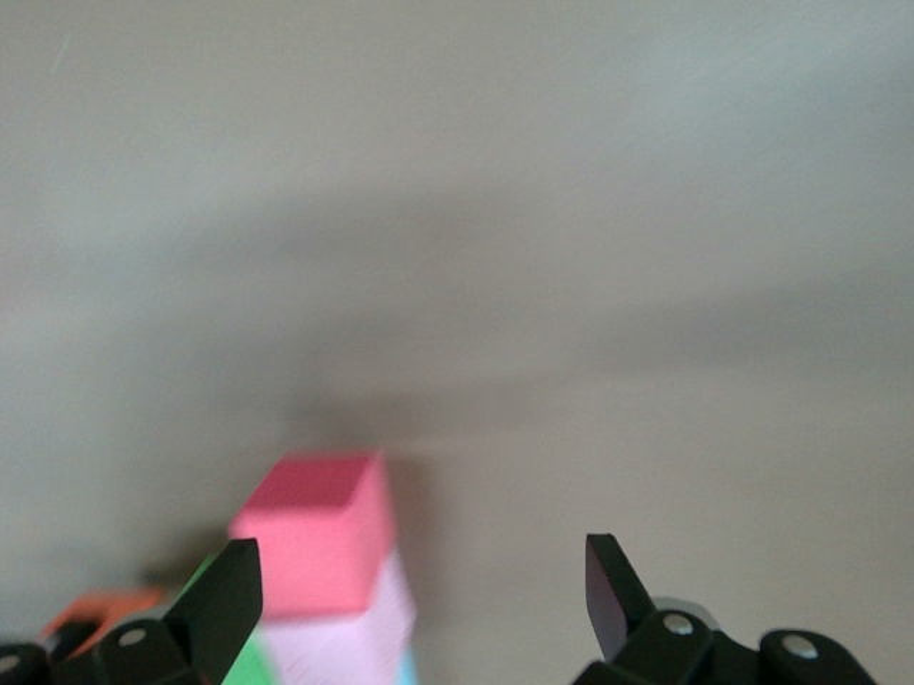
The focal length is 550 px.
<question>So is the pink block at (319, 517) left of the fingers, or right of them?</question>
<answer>left</answer>
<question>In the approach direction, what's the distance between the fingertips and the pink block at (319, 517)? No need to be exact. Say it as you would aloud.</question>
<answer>nine centimetres</answer>
